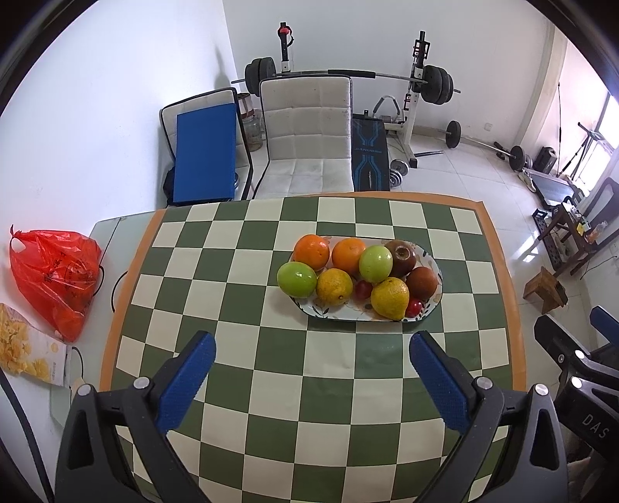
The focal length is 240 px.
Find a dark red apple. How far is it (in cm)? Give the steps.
Position in the image: (402, 258)
Edge pixels: (398, 240), (405, 275)
Apparent span = √((405 − 398)² + (275 − 240)²) = 36 px
Real span ≈ 6.1 cm
Distance = focal length × real span ÷ apparent span = 240 × 6.1 ÷ 36 = 40.7 cm
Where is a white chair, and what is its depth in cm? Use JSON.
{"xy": [310, 132], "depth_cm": 99.5}
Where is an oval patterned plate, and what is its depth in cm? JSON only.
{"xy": [436, 296], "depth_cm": 37.5}
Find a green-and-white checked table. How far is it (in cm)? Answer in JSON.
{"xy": [271, 372], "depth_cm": 35.5}
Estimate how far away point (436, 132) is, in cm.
196.4
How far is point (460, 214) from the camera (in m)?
0.50
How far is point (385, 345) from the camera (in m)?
0.37
